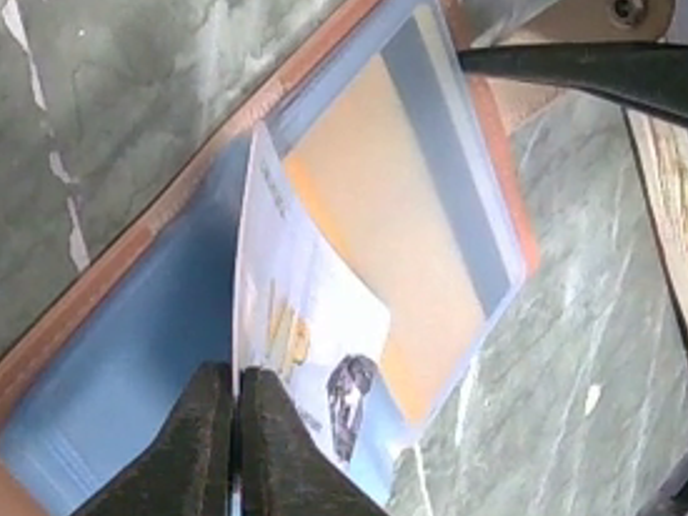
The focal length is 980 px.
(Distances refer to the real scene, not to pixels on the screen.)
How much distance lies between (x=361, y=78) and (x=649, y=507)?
0.878ft

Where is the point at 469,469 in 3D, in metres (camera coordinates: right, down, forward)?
(0.035, 0.060, 0.282)

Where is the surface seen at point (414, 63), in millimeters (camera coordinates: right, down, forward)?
(15, -42, 215)

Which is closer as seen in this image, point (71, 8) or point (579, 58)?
point (71, 8)

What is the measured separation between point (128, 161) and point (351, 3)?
64mm

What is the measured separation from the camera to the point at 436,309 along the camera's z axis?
0.797 feet

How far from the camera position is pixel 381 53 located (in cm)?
20.7

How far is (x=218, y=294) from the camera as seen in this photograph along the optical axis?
0.607ft

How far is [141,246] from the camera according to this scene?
6.80 inches

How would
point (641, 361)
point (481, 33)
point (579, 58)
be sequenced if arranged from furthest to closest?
point (641, 361), point (481, 33), point (579, 58)

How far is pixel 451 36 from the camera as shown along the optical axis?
0.23 meters

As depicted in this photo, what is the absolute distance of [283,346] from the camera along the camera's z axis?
17.6 centimetres

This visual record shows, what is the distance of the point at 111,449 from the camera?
16.9 cm

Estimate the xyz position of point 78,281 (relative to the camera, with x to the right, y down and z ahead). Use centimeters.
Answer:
(-4.5, 0.4, 16.4)

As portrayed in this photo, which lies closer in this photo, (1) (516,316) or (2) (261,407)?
(2) (261,407)

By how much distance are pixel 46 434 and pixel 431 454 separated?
13.1cm

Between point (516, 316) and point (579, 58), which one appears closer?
point (579, 58)

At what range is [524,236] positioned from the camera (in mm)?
278

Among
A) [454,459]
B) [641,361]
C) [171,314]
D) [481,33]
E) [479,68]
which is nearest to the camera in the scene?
[171,314]

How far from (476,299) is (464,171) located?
37 millimetres

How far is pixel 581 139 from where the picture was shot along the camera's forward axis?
0.975 ft

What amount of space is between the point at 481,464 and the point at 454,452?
0.02 m
